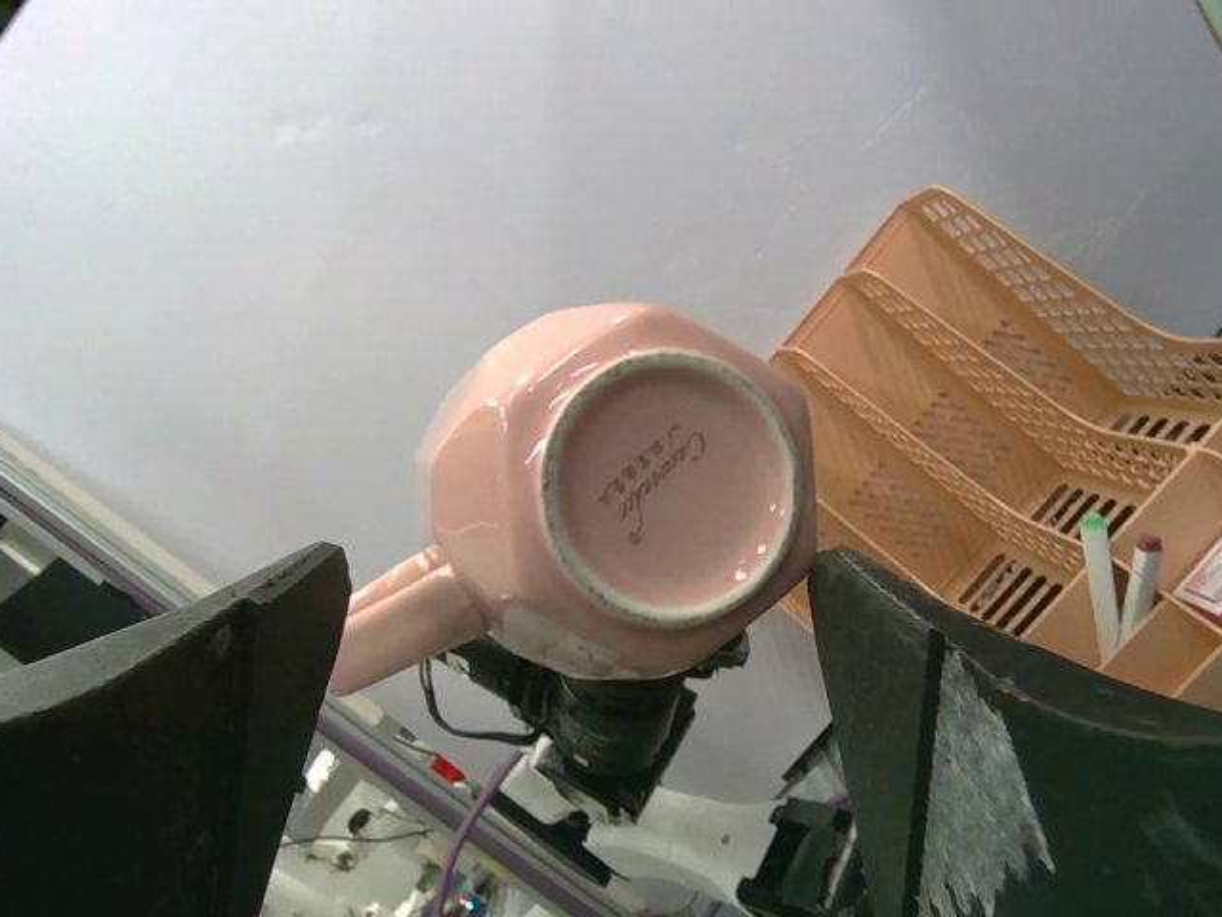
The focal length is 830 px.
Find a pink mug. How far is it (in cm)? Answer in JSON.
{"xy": [619, 449], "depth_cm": 13.7}
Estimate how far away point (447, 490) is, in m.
0.15
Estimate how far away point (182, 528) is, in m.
0.74
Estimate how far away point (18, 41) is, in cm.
68.5
